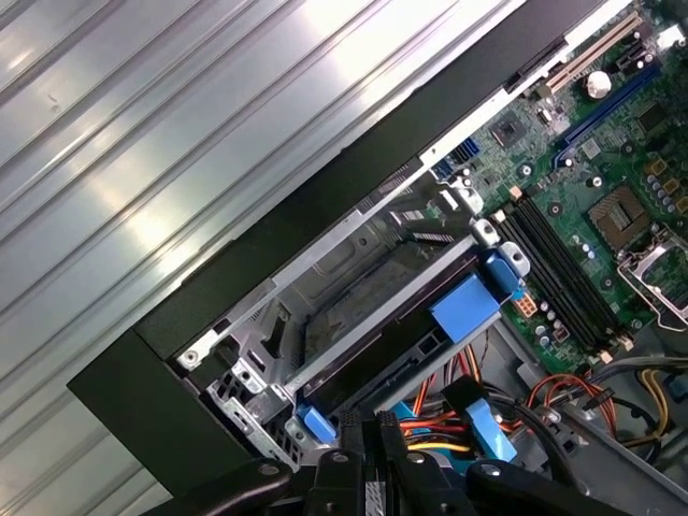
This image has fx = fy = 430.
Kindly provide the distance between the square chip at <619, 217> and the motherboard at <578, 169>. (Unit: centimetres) ~5.2 centimetres
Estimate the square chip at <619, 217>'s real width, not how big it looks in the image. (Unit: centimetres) ~4.0 centimetres
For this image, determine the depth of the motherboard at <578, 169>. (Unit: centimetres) ~32.9 centimetres
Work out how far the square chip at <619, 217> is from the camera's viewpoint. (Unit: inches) ~13.1 inches
